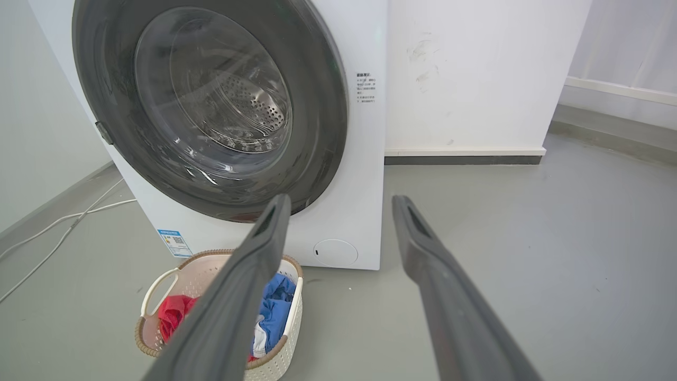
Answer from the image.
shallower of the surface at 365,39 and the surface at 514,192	the surface at 365,39
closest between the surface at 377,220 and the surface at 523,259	the surface at 377,220
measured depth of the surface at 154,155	53.1 centimetres
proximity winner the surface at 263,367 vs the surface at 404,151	the surface at 263,367
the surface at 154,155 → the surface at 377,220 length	48.8 centimetres
